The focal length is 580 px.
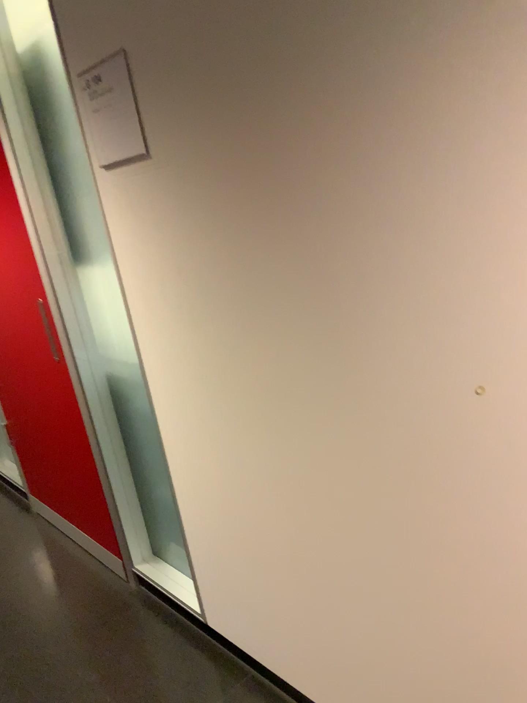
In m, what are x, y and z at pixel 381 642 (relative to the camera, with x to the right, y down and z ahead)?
(0.25, 0.63, 1.23)

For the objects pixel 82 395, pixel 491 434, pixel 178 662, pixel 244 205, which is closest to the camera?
pixel 491 434

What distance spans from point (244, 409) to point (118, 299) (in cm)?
79

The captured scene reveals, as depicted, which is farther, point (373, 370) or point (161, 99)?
point (161, 99)

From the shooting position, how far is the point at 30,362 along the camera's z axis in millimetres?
2449

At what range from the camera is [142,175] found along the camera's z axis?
4.41 feet

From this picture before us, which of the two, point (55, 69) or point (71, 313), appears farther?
point (71, 313)

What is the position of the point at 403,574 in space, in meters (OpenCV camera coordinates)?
(0.27, 0.44, 1.11)

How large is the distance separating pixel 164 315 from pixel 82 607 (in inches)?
52.4

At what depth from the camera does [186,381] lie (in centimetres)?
150

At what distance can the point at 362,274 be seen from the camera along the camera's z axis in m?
0.95

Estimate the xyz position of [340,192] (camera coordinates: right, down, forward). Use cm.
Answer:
(13, -24, 93)

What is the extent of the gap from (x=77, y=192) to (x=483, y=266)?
1416mm

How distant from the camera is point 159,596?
6.92ft

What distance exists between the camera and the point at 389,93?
813 mm

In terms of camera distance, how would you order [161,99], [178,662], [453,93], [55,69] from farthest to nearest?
1. [178,662]
2. [55,69]
3. [161,99]
4. [453,93]

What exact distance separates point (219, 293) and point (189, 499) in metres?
0.72

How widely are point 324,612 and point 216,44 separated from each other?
1.22 m

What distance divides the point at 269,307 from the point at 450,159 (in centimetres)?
47

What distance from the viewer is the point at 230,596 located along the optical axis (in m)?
1.70

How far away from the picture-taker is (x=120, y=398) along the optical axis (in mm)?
2057

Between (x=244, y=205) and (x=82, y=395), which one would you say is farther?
(x=82, y=395)

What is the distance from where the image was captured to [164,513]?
2.10m
